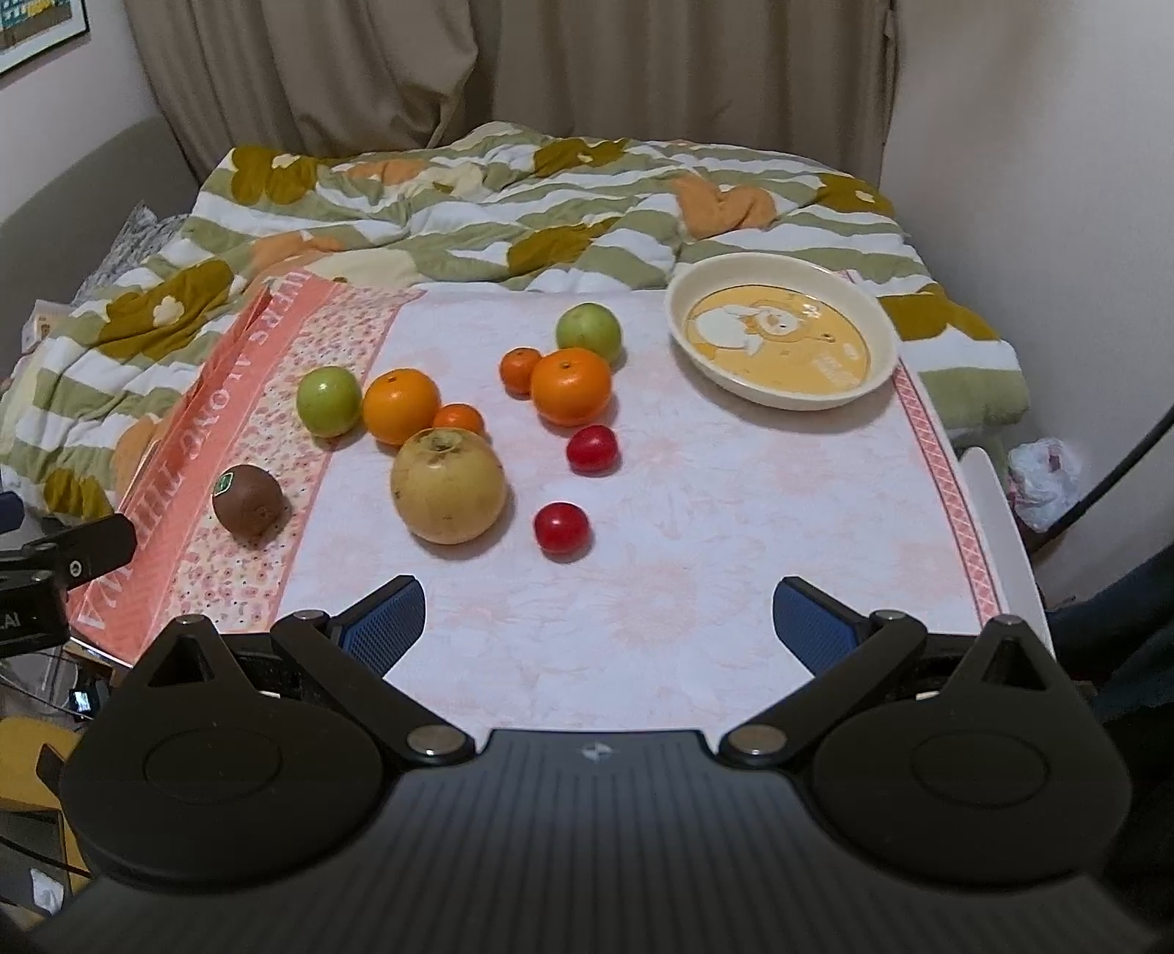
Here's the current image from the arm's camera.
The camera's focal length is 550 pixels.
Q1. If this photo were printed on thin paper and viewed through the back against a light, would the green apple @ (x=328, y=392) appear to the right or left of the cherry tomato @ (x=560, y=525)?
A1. Right

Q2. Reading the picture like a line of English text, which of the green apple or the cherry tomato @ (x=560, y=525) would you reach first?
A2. The green apple

